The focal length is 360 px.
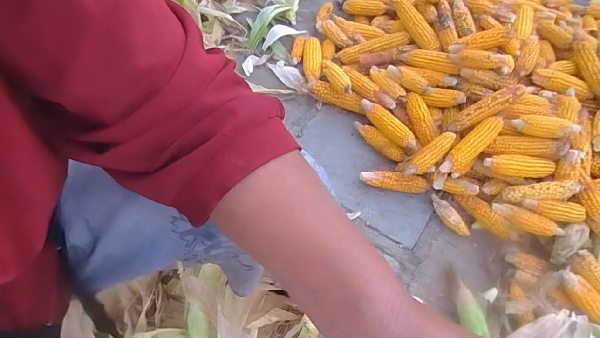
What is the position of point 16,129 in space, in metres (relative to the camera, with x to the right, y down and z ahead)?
(-0.145, -0.020, 0.194)

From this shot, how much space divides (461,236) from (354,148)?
0.327 meters

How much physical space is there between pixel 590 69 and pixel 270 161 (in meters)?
1.028

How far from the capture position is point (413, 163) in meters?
0.798

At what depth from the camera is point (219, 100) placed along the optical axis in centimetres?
24.4

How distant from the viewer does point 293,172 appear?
0.242m

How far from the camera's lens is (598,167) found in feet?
2.763

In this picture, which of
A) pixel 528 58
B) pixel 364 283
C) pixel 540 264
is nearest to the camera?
pixel 364 283

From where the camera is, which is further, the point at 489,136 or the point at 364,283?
the point at 489,136

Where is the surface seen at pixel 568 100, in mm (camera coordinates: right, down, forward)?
(633, -162, 816)

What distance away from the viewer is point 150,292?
0.605 meters

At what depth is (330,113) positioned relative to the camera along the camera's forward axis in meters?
0.952

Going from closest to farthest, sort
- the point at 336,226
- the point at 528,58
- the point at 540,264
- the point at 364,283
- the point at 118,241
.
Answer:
1. the point at 364,283
2. the point at 336,226
3. the point at 118,241
4. the point at 540,264
5. the point at 528,58

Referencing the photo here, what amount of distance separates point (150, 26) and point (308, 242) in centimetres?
15.1

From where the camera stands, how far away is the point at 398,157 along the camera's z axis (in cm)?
86.7

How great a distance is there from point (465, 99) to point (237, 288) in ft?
2.337

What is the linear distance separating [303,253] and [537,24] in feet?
3.756

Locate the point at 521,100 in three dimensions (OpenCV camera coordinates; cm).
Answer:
(52.3, -16.2, 82.5)

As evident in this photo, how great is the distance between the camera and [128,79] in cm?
20.8

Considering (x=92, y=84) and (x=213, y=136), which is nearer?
(x=92, y=84)

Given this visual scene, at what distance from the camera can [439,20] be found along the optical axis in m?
0.916

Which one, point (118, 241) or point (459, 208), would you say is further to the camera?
point (459, 208)
